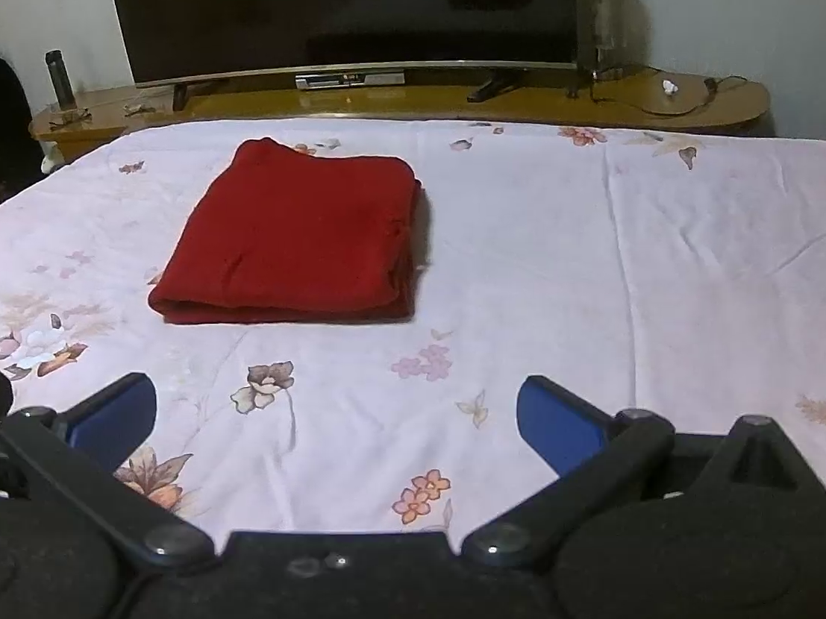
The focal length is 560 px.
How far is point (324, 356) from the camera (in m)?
0.423
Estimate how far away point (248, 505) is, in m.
0.317
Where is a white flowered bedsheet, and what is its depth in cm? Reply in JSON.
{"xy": [695, 279], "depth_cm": 40.9}
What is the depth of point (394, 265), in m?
0.462
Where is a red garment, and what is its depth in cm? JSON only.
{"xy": [293, 236], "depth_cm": 51.8}
